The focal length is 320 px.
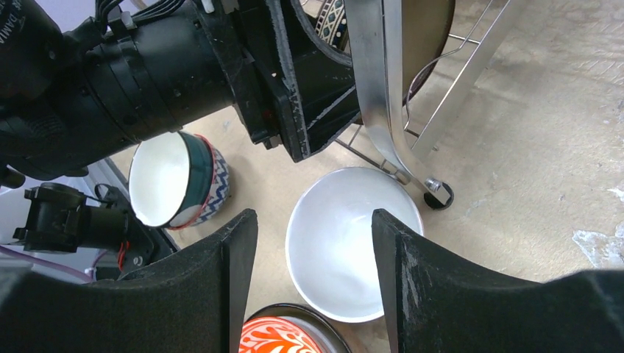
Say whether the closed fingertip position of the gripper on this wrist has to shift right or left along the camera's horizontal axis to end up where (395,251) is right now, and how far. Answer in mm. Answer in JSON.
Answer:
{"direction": "right", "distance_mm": 27}

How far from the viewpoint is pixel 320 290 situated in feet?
0.866

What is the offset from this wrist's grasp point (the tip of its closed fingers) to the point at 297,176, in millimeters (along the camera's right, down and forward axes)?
(-21, -21, 209)

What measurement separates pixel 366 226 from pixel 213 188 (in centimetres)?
17.3

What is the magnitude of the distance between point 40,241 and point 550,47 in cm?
57.2

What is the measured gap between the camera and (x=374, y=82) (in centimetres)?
13.0

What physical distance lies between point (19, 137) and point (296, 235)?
0.187 meters

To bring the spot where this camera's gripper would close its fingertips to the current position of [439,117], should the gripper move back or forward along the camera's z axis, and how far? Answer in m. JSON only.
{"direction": "forward", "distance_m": 0.067}

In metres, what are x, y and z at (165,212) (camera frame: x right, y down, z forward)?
(-0.171, 0.035, 0.357)

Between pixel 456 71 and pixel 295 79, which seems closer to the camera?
pixel 295 79

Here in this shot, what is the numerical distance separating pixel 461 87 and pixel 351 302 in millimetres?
184

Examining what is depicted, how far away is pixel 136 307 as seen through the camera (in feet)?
0.163

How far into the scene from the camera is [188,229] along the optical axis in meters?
0.441

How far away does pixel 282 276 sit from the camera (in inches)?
13.34

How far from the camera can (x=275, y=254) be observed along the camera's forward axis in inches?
13.82

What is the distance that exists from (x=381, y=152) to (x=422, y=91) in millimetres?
161

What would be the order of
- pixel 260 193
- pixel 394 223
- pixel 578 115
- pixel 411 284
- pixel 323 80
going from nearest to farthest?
pixel 411 284 → pixel 394 223 → pixel 323 80 → pixel 578 115 → pixel 260 193

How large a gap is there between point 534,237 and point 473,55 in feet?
0.447

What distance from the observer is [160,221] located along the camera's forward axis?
1.149 feet

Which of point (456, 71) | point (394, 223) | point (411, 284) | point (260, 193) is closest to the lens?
point (411, 284)

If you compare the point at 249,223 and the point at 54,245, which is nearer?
the point at 249,223

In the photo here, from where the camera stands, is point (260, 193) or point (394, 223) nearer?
point (394, 223)

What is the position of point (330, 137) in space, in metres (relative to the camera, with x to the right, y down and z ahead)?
(0.008, -0.027, 0.195)

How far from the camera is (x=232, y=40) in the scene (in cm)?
13.7

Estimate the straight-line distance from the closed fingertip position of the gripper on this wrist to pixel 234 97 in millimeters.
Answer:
76

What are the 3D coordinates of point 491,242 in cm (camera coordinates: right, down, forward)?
(13.3, 4.6, 24.3)

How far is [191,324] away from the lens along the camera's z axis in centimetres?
7.1
